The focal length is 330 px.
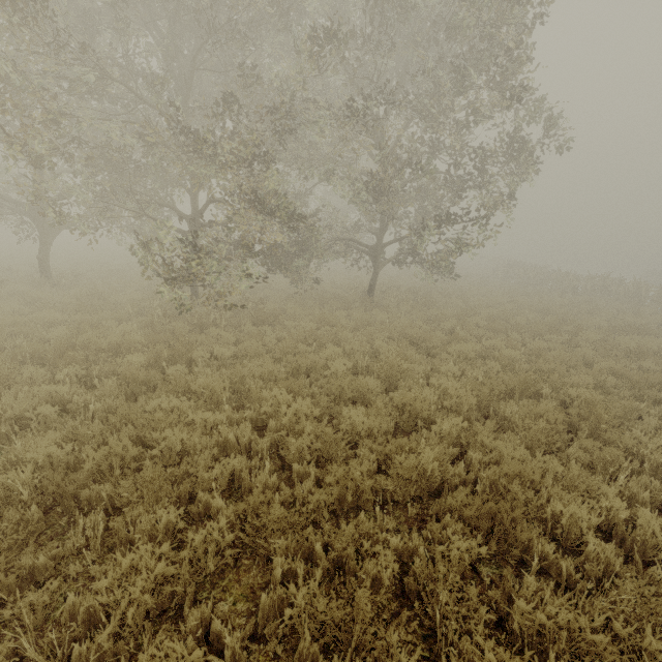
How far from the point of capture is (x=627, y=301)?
21.0 m

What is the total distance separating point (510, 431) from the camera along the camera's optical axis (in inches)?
223

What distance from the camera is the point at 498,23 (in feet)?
26.9

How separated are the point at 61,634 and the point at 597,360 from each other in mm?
11981

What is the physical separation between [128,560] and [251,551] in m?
1.20

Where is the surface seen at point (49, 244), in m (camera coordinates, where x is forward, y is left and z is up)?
(13.11, 11.16, 3.42)

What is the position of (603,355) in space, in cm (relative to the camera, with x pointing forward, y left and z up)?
(1000, -823, -73)

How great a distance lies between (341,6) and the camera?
11.0 metres

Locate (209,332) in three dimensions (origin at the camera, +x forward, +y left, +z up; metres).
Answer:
(9.26, 3.40, -0.04)

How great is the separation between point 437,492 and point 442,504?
0.46 metres

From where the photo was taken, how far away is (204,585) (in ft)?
10.2

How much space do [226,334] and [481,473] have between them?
6.56 metres

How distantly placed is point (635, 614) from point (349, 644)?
2250 millimetres

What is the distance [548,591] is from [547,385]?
5.24 m

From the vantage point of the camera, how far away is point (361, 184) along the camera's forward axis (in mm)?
11469

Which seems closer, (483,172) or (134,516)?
(134,516)

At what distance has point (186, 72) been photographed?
11.2 meters

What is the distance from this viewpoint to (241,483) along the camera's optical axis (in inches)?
173

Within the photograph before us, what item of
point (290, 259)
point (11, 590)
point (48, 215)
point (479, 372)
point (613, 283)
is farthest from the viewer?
point (613, 283)

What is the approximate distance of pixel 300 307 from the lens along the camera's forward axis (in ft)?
38.2

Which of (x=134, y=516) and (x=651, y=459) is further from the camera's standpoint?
(x=651, y=459)

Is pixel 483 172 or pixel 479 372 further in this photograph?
pixel 483 172

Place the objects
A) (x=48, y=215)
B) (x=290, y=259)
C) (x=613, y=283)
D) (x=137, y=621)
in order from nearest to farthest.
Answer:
(x=137, y=621)
(x=48, y=215)
(x=290, y=259)
(x=613, y=283)
